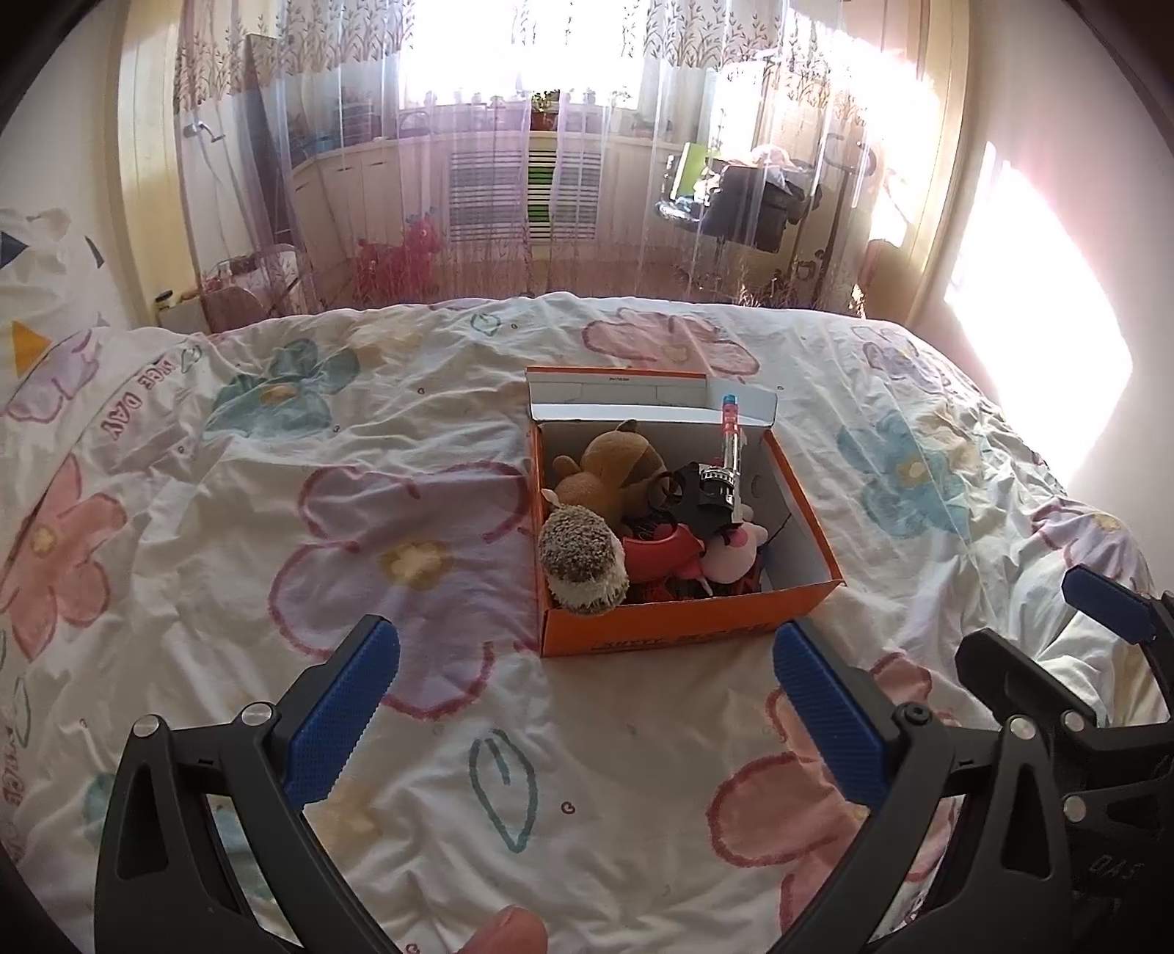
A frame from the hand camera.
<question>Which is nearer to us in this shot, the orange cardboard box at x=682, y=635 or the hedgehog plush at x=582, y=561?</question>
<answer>The hedgehog plush</answer>
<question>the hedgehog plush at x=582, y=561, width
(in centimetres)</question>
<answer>4.8 centimetres</answer>
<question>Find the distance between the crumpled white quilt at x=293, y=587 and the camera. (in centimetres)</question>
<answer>31.7 centimetres</answer>
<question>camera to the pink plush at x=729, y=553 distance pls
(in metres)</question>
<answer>0.318 metres</answer>
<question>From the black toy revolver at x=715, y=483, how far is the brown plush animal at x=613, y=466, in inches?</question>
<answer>3.1 inches</answer>
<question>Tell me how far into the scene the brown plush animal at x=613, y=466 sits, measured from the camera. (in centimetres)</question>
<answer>33.9 centimetres</answer>
